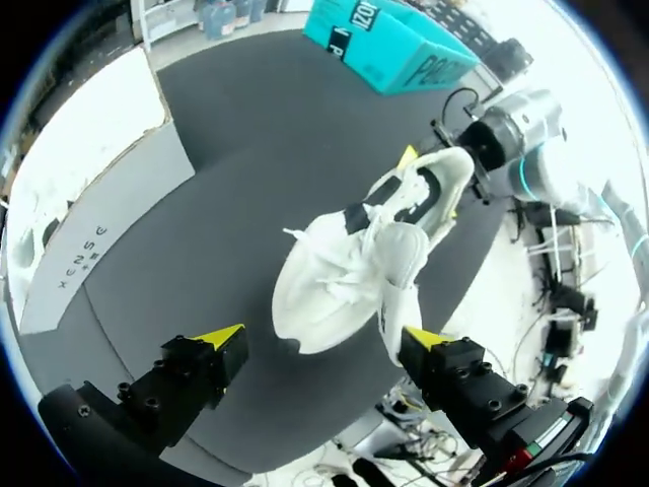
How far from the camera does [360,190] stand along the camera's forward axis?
10.94 inches

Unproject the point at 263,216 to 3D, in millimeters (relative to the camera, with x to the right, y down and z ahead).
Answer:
(-72, -38, 235)

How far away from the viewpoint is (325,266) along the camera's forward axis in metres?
0.21

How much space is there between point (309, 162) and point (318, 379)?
0.27m

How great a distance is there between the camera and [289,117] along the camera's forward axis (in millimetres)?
265

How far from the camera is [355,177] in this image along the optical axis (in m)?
0.28

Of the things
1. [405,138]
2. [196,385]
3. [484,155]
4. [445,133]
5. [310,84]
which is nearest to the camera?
[196,385]

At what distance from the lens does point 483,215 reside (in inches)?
14.46

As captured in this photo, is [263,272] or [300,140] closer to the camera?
[263,272]

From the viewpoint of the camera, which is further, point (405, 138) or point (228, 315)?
point (405, 138)

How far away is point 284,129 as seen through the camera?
0.850 ft

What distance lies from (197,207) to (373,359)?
28.8 cm

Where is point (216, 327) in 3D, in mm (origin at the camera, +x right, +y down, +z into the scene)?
(-119, 85, 201)

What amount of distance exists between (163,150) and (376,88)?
38.0cm

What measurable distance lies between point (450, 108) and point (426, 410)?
116.8cm

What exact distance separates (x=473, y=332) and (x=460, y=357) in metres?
1.77

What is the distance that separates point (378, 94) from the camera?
32.9 cm

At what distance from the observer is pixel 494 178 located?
421mm

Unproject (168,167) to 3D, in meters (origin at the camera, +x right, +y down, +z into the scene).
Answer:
(-0.166, -0.087, 0.169)

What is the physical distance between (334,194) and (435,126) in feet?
0.61

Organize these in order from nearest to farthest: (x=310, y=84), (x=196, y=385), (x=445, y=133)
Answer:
(x=196, y=385), (x=445, y=133), (x=310, y=84)

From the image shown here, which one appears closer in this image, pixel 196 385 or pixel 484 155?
pixel 196 385

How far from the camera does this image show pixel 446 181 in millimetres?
244
